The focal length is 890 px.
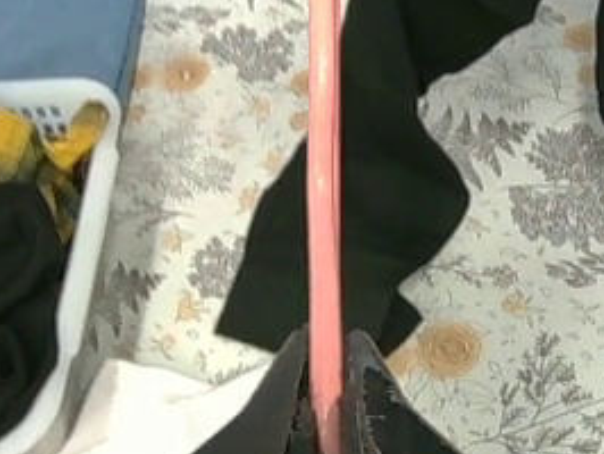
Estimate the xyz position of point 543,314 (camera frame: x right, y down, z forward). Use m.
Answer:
(0.154, 0.056, 0.561)

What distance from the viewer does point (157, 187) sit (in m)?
0.672

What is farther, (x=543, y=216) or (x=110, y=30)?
(x=110, y=30)

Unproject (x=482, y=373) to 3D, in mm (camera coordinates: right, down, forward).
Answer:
(112, 91, 546)

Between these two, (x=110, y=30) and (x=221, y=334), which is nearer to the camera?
(x=221, y=334)

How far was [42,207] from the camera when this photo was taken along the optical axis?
518 millimetres

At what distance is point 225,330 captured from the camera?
1.933 feet

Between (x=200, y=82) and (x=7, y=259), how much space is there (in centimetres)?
27.7

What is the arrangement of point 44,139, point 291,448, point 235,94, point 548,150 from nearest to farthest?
1. point 291,448
2. point 44,139
3. point 548,150
4. point 235,94

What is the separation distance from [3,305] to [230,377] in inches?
6.01

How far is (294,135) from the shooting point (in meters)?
0.679

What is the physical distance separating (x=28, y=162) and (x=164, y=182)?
117mm

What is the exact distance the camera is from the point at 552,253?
58.4 centimetres

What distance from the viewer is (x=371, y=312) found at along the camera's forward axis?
0.551 meters

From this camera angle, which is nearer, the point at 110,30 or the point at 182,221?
the point at 182,221

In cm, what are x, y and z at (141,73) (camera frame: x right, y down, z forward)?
(-13.2, -12.7, 74.3)

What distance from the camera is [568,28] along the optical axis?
693mm

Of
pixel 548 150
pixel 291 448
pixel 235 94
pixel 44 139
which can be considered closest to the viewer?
pixel 291 448

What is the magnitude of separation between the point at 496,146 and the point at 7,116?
33.7cm

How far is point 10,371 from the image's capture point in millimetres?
467

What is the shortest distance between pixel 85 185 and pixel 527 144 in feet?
1.016

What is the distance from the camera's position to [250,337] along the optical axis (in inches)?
22.87

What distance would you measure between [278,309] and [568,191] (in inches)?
8.52
